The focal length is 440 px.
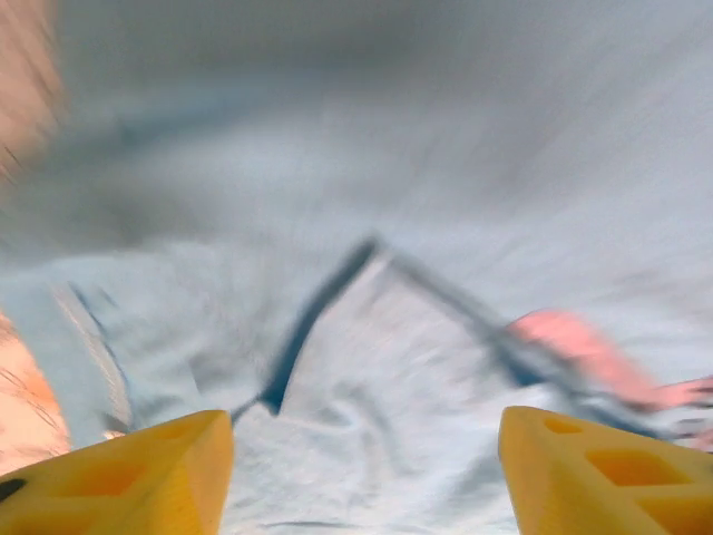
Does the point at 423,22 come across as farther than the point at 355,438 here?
No

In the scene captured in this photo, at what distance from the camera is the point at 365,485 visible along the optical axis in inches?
7.40

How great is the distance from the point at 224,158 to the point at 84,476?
0.250 ft

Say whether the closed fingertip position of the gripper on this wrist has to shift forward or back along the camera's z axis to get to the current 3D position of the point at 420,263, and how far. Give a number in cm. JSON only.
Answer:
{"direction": "forward", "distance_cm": 3.9}

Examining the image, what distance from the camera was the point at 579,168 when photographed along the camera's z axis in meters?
0.121

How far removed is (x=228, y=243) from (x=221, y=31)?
0.054 metres

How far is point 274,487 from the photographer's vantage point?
18.4 cm

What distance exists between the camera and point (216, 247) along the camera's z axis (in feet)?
0.410

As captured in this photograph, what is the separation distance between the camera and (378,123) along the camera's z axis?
0.363 ft

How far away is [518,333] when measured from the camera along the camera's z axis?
0.151 metres

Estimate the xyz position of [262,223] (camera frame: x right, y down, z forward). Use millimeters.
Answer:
(-28, -13, 122)

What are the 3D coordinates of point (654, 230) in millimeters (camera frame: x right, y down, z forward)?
(91, -12, 134)

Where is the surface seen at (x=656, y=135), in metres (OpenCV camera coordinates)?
(0.082, -0.037, 0.118)

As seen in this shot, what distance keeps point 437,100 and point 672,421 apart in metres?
0.173

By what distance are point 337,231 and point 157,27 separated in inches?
2.56

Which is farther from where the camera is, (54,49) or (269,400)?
(269,400)

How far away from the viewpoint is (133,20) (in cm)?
9.5

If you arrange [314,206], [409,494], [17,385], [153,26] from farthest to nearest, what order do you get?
[409,494] > [17,385] > [314,206] > [153,26]

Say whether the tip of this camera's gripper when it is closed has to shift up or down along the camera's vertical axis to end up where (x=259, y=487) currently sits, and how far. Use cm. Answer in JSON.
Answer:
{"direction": "down", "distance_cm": 5.9}

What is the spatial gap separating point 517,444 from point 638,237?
0.284 ft

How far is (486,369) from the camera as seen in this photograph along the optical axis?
158 millimetres

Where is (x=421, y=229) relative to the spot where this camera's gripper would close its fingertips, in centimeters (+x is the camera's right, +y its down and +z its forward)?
(1.6, -4.6, 3.3)

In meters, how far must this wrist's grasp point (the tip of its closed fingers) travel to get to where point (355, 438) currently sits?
0.085

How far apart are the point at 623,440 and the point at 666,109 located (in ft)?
0.300

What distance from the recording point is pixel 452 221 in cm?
12.7

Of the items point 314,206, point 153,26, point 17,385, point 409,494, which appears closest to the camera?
point 153,26

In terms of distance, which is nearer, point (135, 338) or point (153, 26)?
point (153, 26)
